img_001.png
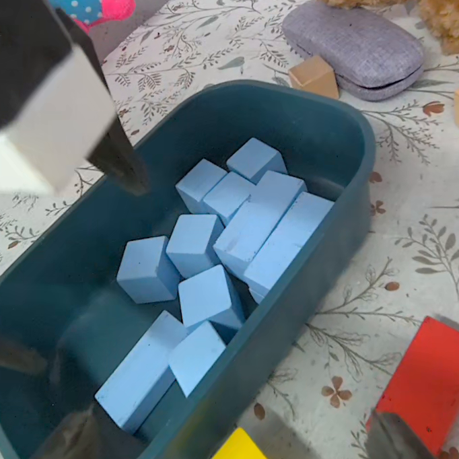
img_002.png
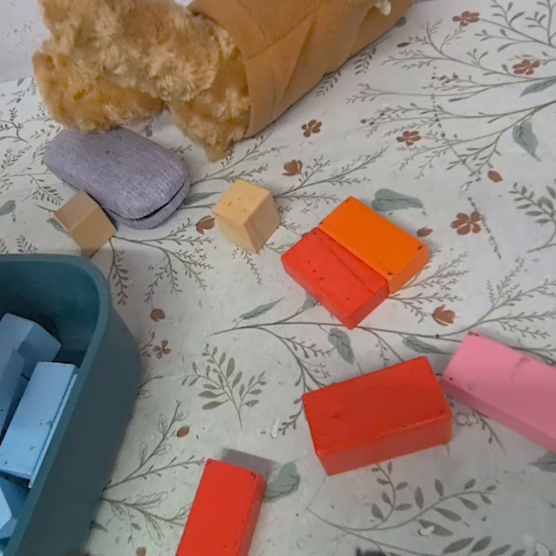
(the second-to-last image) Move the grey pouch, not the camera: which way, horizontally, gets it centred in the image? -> left
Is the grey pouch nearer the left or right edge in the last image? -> left
